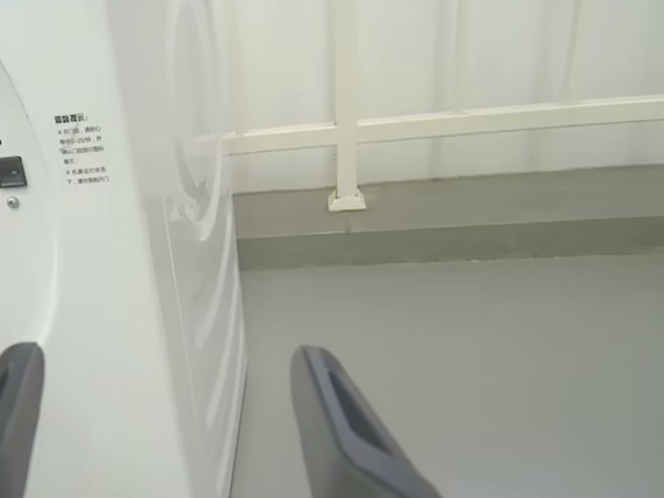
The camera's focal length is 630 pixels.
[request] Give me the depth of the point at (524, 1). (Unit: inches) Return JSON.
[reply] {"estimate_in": 46.0}
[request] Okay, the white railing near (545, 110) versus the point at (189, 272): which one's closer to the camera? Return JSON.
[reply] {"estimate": "point at (189, 272)"}
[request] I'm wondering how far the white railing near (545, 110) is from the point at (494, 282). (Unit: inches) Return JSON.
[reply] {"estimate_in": 12.5}
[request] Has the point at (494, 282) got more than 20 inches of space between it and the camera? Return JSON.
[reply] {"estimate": true}
